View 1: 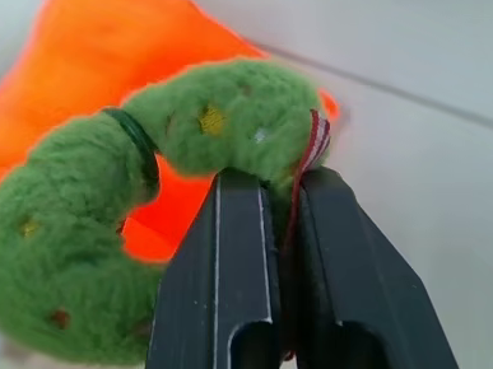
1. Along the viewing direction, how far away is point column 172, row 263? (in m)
around 0.075 m
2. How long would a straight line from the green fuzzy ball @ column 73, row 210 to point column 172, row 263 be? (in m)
around 0.024 m
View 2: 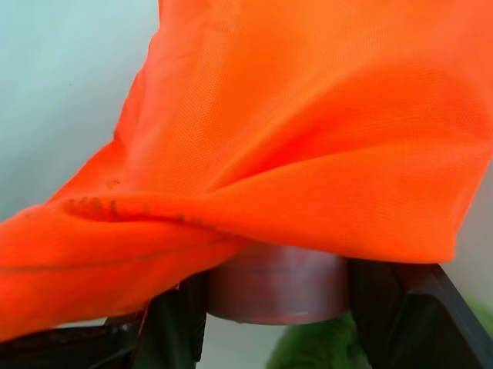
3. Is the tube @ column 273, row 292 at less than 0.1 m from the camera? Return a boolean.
true
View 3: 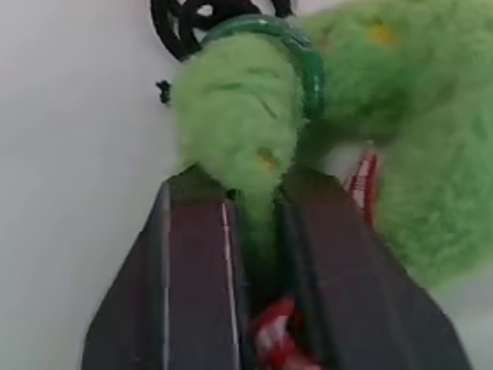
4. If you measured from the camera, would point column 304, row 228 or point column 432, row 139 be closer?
point column 304, row 228
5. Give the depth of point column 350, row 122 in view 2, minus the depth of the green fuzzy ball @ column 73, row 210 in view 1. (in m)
-0.025 m
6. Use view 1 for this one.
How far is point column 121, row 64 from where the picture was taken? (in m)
around 0.215 m
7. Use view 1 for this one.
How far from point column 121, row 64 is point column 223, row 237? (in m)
around 0.162 m
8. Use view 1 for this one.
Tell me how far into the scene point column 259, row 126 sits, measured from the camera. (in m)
around 0.088 m
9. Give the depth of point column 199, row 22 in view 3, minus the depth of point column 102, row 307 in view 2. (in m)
0.062 m
